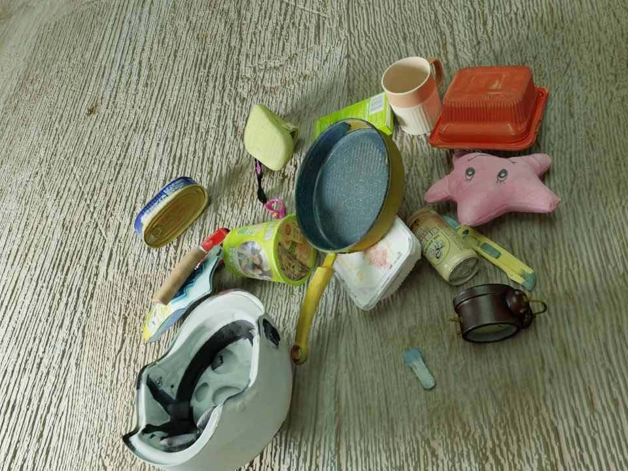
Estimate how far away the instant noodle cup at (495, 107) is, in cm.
94.5
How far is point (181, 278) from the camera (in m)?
0.941
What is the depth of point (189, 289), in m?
0.936
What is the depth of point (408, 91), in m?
0.976
